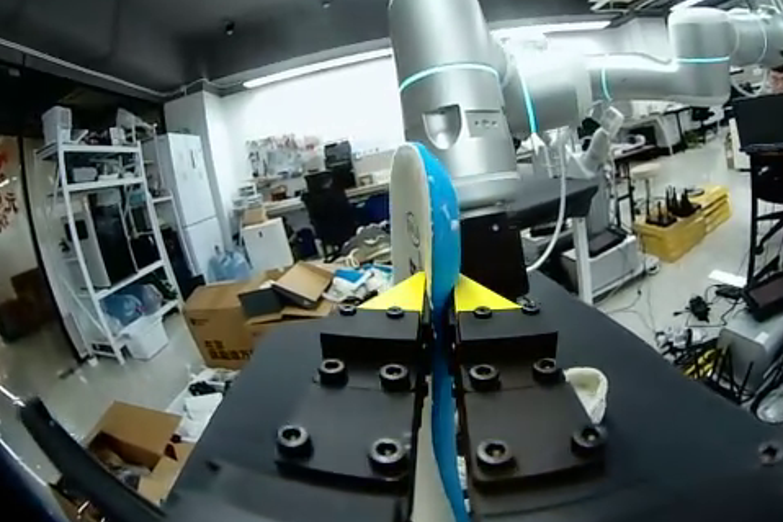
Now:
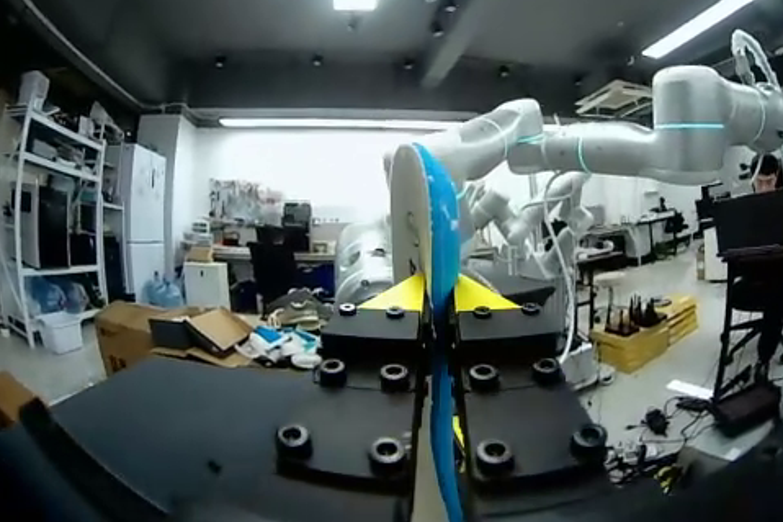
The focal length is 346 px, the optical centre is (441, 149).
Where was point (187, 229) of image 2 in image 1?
[235, 196]
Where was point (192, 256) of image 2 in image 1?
[246, 220]
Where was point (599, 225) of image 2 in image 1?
[628, 117]
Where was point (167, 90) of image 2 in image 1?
[184, 72]
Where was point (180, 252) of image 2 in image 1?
[234, 220]
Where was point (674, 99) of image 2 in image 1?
[686, 38]
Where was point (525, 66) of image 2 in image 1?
out of view
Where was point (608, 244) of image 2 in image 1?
[640, 138]
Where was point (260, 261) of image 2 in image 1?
[314, 208]
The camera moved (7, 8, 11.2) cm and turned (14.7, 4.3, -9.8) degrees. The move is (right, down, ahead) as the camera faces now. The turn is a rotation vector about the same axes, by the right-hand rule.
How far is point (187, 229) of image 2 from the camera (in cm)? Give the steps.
In image 1: (235, 196)
Lens distortion: too large to triangulate
Depth: about 374.6 cm
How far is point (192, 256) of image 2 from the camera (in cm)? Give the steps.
In image 1: (246, 220)
Lens distortion: too large to triangulate
Depth: about 318.6 cm
